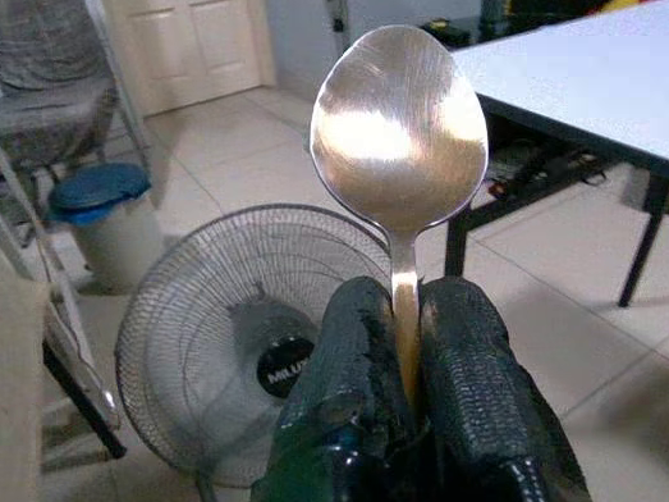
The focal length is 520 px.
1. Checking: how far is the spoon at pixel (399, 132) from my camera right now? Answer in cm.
11.8
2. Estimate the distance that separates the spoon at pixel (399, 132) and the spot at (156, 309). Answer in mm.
659
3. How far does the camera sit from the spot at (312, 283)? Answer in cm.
75.6
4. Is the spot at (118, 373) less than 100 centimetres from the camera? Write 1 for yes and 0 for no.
1
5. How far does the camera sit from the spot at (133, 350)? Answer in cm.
71.1
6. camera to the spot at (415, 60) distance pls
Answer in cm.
12.2
